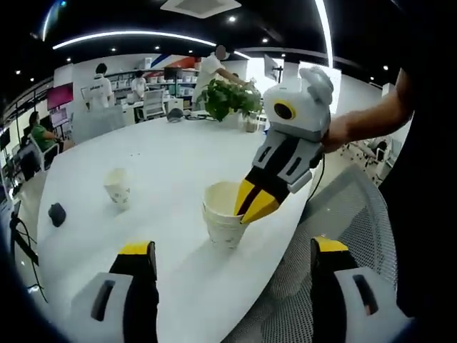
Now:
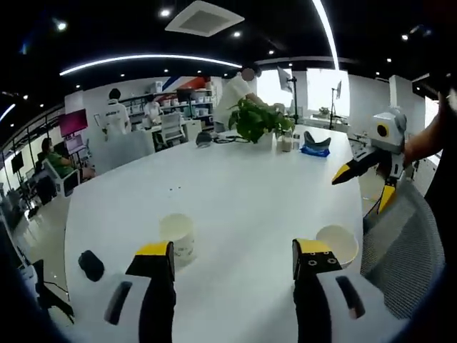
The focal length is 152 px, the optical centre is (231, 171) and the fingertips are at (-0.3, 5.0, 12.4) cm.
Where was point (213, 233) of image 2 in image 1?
[151, 190]
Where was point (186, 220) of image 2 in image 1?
[125, 171]
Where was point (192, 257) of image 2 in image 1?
[127, 206]
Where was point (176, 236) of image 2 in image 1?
[111, 183]
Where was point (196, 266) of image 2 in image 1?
[128, 214]
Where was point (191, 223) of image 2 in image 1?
[127, 174]
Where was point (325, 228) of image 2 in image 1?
[218, 183]
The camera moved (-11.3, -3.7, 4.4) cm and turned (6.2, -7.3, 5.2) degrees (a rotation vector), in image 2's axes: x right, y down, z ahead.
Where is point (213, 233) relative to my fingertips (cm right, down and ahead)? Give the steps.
In image 1: (151, 190)
Lens distortion: too large to triangulate
Depth ≈ 33.4 cm
Right of the camera ≈ -4.3 cm
Down from the camera ≈ 14.5 cm
Offset = (right, down, depth) - fingertips = (-4.3, 14.5, 33.4) - (-0.3, 5.0, 12.4) = (-4.0, 9.5, 21.0) cm
Would closing now pinch that exact spot? no
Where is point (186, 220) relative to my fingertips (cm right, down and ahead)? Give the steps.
In image 1: (125, 171)
Lens distortion: too large to triangulate
Depth ≈ 26.0 cm
Right of the camera ≈ -8.3 cm
Down from the camera ≈ 9.0 cm
Offset = (right, down, depth) - fingertips = (-8.3, 9.0, 26.0) - (-0.3, 5.0, 12.4) = (-8.0, 4.0, 13.6) cm
Would closing now pinch that exact spot? no
